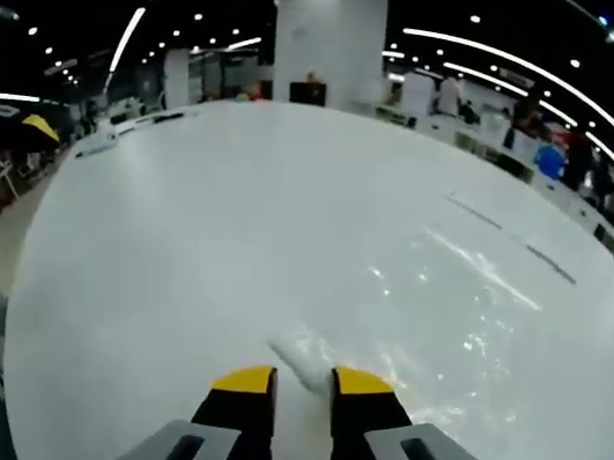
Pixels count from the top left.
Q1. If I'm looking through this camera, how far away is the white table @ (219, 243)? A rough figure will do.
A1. 21 cm

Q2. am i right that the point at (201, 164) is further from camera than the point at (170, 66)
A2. No

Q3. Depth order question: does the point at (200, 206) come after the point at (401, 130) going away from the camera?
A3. No

